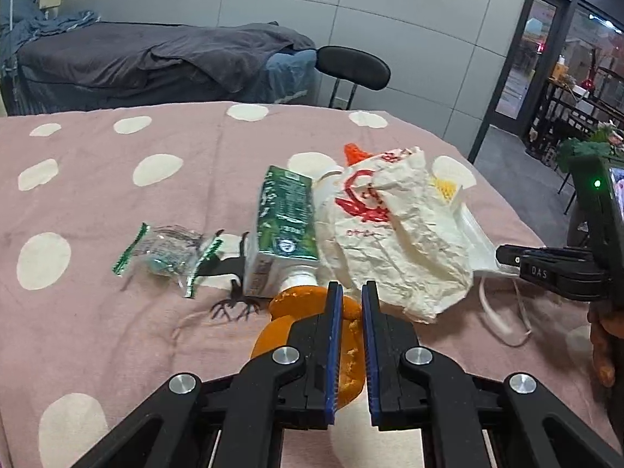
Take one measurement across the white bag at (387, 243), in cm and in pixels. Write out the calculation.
True size ≈ 13.4 cm
Opposite edges: (355, 164), (419, 321)
Size in the image = √((419 - 355)² + (321 - 164)²) = 170 px
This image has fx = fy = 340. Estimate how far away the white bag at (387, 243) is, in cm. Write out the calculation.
Depth = focal length × true size / size in the image = 340 × 13.4 / 170 = 26.8 cm
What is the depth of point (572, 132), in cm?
351.4
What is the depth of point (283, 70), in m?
0.949
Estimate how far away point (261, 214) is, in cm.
24.7
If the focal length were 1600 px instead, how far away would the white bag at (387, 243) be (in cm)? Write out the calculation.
Depth = focal length × true size / size in the image = 1600 × 13.4 / 170 = 126.1 cm
